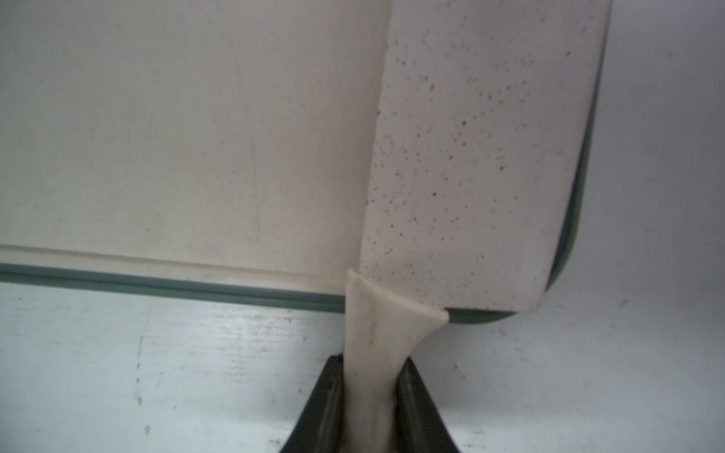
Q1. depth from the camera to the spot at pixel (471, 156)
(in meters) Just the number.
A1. 0.084

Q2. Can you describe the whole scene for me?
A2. A close-up view shows black gripper fingers around a pale piece with a flared end. Behind it are a flat off-white object with a green edge and a pale panel covered in dark specks. They are on a white, slightly marked surface.

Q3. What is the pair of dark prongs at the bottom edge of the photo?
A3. They look like the black fingers of the gripper.

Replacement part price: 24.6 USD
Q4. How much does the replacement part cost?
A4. 24.6 USD

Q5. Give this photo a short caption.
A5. Gripper close-up with a speckled panel

